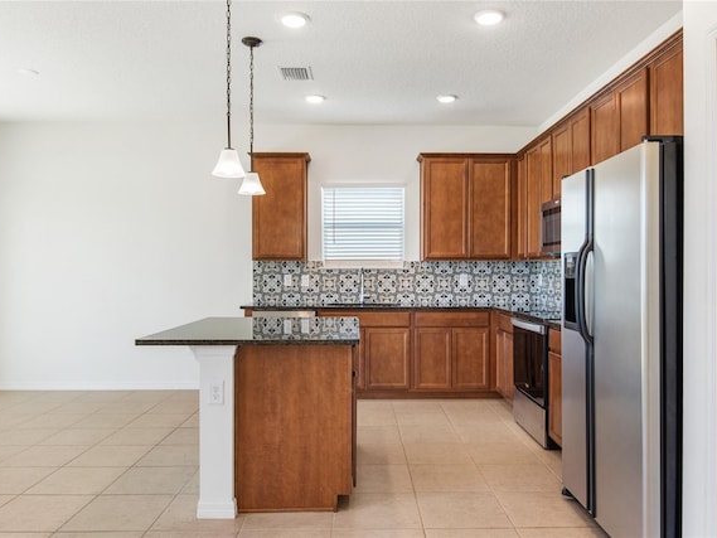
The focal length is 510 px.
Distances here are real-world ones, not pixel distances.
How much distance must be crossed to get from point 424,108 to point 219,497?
12.3 ft

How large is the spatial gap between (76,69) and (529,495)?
4.34 m

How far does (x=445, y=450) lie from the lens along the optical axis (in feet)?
11.7

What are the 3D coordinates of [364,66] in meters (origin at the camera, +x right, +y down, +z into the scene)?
(0.05, -1.52, 3.83)

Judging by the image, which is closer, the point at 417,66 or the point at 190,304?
the point at 417,66

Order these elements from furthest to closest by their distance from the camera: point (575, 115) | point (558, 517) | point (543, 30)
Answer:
point (575, 115) > point (543, 30) > point (558, 517)

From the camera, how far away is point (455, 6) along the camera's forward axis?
297 cm

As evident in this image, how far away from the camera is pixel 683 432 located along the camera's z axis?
6.71 feet

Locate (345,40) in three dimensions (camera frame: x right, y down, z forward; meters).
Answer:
(-0.08, -1.52, 3.41)

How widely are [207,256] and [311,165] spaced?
1.47 meters

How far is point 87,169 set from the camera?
17.9ft

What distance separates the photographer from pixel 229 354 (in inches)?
101

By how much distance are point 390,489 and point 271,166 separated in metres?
3.34

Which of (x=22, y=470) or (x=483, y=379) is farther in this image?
(x=483, y=379)

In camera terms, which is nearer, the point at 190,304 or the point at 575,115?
the point at 575,115

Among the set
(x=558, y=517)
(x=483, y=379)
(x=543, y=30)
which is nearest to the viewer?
(x=558, y=517)

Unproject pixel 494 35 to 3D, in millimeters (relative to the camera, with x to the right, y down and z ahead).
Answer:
(886, -1516, 3324)

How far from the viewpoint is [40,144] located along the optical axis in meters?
5.45

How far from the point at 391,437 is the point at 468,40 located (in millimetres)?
2865

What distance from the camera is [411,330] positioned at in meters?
4.97

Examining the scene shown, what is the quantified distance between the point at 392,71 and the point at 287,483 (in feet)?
9.80

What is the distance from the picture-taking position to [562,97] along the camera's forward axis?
4523 mm

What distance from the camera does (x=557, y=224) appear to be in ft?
12.9
